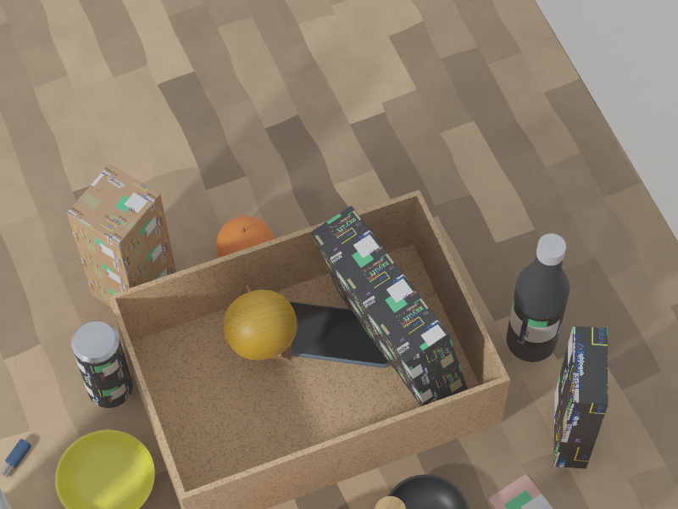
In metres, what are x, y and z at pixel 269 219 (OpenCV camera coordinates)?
(-0.086, -0.044, 2.046)

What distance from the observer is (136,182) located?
6.025ft

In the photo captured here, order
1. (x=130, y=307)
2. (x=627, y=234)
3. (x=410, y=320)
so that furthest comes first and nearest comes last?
(x=627, y=234) → (x=130, y=307) → (x=410, y=320)

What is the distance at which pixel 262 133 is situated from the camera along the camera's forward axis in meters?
2.106

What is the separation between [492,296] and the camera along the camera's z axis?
78.42 inches

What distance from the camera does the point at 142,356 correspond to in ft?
6.412

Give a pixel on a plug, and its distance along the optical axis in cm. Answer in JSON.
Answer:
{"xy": [14, 457], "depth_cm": 188.3}

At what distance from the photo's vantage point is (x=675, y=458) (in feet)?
6.204

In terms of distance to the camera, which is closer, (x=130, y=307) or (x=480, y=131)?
(x=130, y=307)

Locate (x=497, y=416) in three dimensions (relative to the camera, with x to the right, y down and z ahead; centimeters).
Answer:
(18.1, 18.6, 189.3)

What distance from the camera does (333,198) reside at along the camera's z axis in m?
2.059

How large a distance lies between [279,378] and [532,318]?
31.0 cm

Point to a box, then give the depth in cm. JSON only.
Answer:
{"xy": [580, 397], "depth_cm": 172.8}

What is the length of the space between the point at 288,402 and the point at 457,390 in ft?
0.653

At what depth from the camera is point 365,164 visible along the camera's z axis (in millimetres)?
2083

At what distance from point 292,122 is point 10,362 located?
47.1 cm

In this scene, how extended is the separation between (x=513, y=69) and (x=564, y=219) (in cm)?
23.0

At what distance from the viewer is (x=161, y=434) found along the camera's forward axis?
1781 mm

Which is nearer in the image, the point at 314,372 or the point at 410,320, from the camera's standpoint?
the point at 410,320
